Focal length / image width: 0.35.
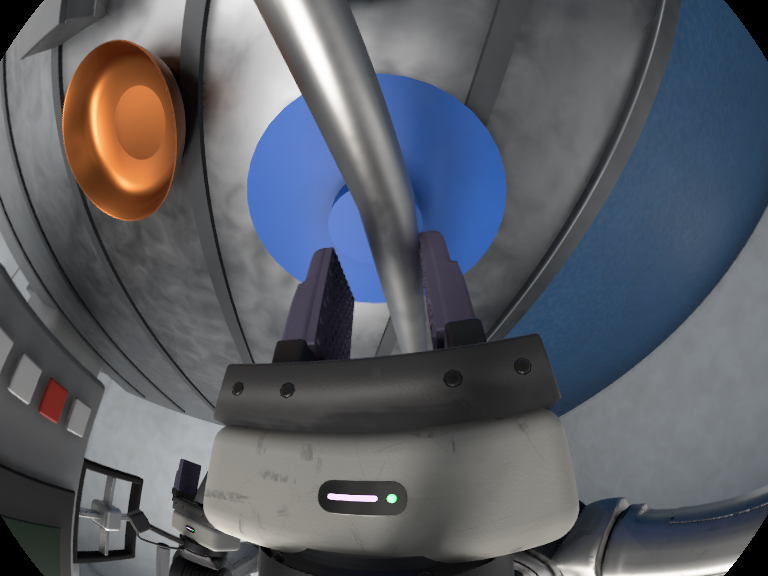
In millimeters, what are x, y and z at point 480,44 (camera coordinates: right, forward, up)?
(81, 150, 205)

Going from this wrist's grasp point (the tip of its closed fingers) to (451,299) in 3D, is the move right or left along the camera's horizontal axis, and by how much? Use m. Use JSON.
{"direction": "right", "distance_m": 0.022}

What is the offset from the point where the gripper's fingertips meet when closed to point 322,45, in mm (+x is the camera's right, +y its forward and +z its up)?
(-14, -88, 47)

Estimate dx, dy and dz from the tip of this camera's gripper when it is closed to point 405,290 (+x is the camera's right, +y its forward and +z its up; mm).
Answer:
(11, -4, -10)

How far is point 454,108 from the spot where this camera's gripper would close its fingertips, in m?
0.154

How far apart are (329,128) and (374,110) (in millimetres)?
13

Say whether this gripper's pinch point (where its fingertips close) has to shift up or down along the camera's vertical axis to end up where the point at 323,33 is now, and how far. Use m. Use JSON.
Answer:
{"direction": "up", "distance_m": 0.049}

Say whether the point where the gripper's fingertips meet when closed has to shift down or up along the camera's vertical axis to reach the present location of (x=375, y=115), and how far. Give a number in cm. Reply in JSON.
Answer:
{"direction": "up", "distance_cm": 3.8}

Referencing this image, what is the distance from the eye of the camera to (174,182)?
230 millimetres

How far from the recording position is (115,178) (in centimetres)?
19.0

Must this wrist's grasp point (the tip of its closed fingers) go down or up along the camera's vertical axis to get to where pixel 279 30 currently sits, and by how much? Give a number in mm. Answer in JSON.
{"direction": "up", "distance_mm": 52}

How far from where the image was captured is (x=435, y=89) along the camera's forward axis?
0.548 feet

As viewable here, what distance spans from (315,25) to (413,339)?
169mm

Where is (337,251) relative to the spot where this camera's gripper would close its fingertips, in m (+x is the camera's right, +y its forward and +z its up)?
(-0.049, 0.150, 0.030)

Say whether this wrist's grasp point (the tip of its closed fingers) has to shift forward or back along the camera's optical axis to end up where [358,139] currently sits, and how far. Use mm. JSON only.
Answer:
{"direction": "back", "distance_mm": 65}

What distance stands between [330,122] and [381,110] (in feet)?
0.048

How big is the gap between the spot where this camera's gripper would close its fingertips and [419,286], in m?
0.020

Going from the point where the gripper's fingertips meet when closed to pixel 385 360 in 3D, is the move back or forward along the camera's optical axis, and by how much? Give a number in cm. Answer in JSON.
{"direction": "back", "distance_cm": 6.4}

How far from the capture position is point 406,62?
0.168 meters

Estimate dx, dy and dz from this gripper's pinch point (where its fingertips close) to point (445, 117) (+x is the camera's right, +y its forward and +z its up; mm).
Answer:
(50, 52, 129)
